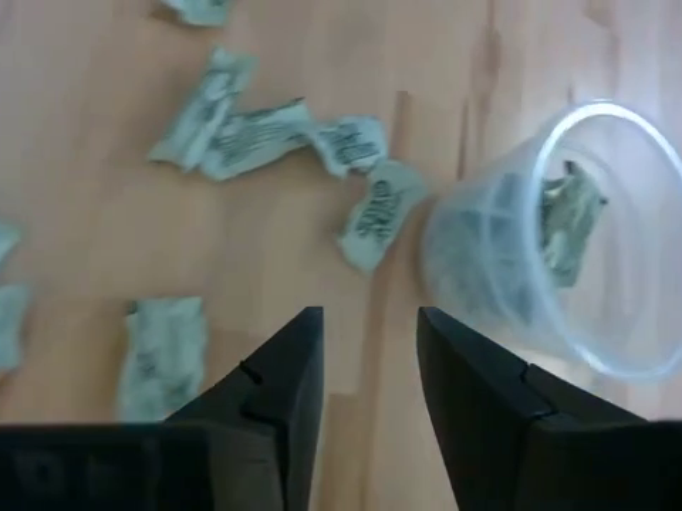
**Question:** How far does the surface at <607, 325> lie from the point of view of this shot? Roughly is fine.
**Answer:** 0.20 meters

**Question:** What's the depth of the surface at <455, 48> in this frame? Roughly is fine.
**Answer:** 0.26 meters

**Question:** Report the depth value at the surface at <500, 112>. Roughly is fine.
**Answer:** 0.27 meters

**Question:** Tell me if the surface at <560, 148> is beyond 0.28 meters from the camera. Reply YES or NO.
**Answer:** NO

